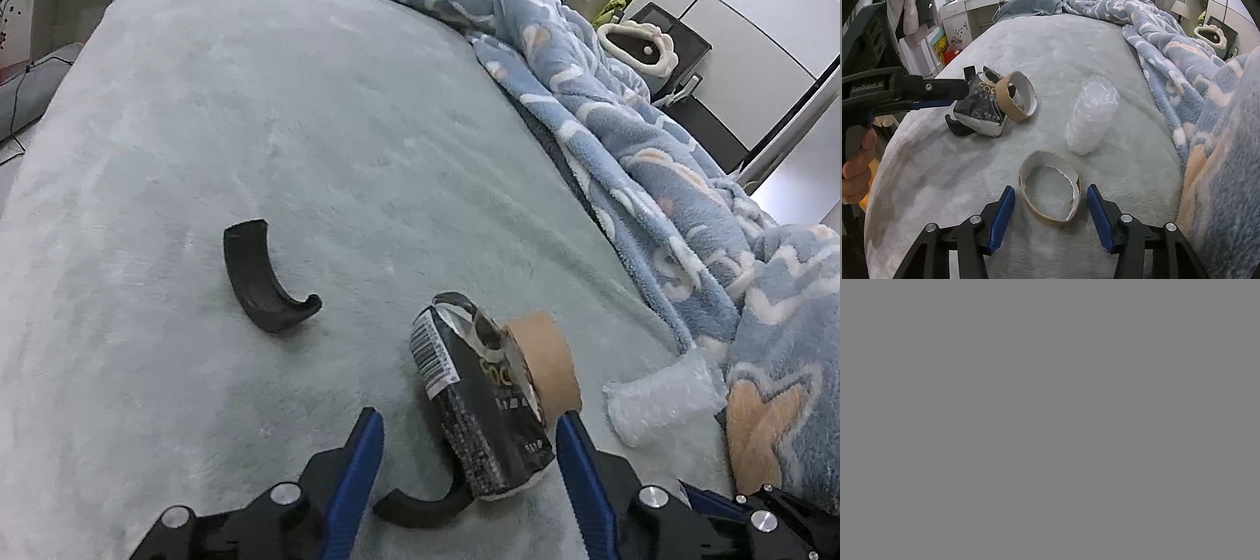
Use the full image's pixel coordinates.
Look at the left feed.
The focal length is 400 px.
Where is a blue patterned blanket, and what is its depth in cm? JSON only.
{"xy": [635, 146], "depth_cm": 38.5}
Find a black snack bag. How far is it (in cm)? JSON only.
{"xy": [481, 406], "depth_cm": 12.9}
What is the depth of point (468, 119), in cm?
37.2
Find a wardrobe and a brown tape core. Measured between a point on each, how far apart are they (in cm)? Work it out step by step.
Wardrobe: at (752, 36), depth ≈ 121.1 cm
Brown tape core: at (547, 361), depth ≈ 15.5 cm
Offset across the image ≈ 195.8 cm
Depth offset = 121.1 - 15.5 = 105.6 cm
Straight-line distance = √(offset across the image² + depth offset²) = √(195.8² + 105.6²) = 222.5 cm
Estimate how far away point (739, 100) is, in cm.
138.8
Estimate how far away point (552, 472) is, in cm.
17.3
